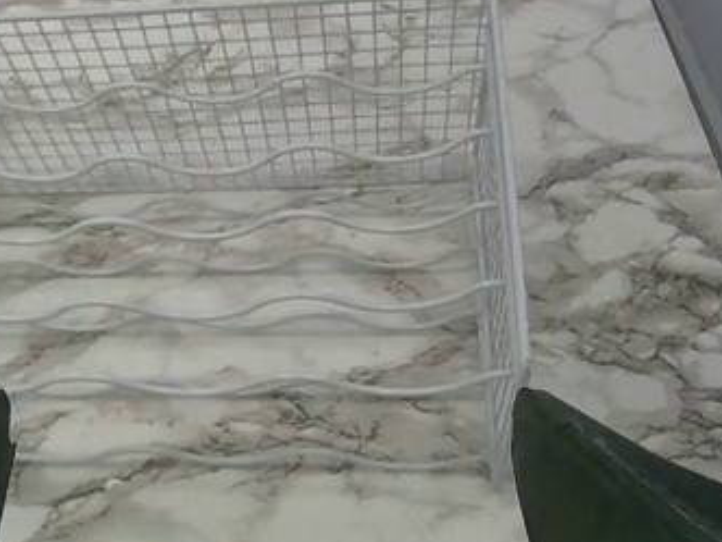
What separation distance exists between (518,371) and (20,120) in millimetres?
421

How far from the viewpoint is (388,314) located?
49.9cm

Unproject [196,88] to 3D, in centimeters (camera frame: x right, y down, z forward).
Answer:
(-11.6, -12.8, 59.7)

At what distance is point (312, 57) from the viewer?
60.8cm

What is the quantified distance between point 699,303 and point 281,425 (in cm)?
24.5

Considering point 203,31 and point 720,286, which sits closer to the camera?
point 720,286

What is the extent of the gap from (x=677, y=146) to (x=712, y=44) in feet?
0.388

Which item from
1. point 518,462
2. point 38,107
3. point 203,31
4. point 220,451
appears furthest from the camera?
point 203,31

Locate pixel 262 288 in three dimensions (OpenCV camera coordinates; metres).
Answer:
(-0.060, 0.011, 0.510)

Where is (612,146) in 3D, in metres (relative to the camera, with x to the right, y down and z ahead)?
(0.158, -0.078, 0.556)

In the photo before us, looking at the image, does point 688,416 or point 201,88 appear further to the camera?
point 201,88

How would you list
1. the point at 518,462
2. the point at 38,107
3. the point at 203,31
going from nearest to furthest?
the point at 518,462
the point at 38,107
the point at 203,31

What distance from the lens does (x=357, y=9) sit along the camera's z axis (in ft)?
2.082

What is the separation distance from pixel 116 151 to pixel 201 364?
175 millimetres

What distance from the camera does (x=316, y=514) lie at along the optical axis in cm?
43.9

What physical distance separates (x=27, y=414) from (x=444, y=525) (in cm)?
24.1

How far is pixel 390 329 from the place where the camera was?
0.494 m

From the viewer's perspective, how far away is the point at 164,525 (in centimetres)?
43.8

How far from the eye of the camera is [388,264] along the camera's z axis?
1.691 ft

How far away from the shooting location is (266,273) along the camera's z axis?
1.692 ft

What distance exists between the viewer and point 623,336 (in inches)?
19.17

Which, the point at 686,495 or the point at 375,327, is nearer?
the point at 686,495

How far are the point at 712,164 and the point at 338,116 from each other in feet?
0.779
